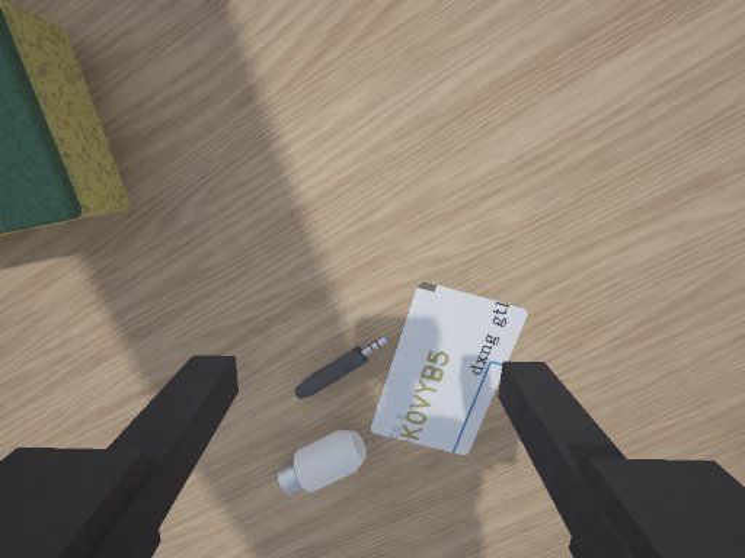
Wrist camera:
| pre-approach end effector alignment for the plug at x=322, y=462 (centimeters; count right and down as positive) | [-2.3, 7.8] |
| the spot at x=428, y=148 target offset from fingertips (centimeters; use signs: + is right and down and forward) | [2.4, -6.4, 7.1] |
| tool tip to the plug at x=336, y=369 (centimeters) | 7.2 |
| jaw alignment to the spot at x=328, y=442 (centimeters; positive means right and down) | [-2.1, 7.2] |
| the card offset left or right of the fingertips (centimeters; positive means right) | 3.7 |
| the spot at x=518, y=502 separation from fingertips (centimeters) | 16.1 |
| forward distance from fingertips along the approach axis to the card (centimeters) | 6.9 |
